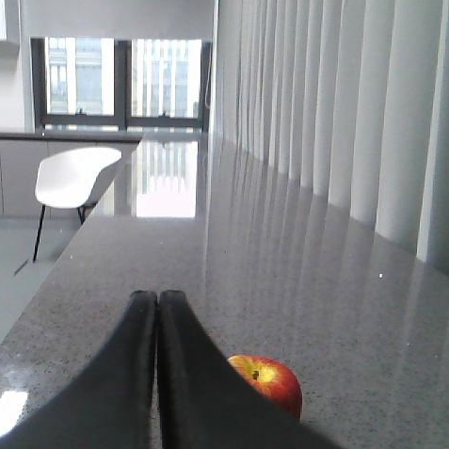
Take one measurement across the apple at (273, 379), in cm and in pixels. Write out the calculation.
True size ≈ 6.0 cm
Edges: (239, 355), (302, 400)
Apparent size = √((302 - 239)² + (400 - 355)²) = 77 px
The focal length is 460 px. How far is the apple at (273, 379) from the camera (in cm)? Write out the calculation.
Depth = focal length · true size / apparent size = 460 · 6.0 / 77 = 35.8 cm
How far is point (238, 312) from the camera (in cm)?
62.9
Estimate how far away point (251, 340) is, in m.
0.558
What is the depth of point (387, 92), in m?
0.991
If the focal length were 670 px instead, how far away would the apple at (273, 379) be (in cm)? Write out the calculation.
Depth = focal length · true size / apparent size = 670 · 6.0 / 77 = 52.2 cm
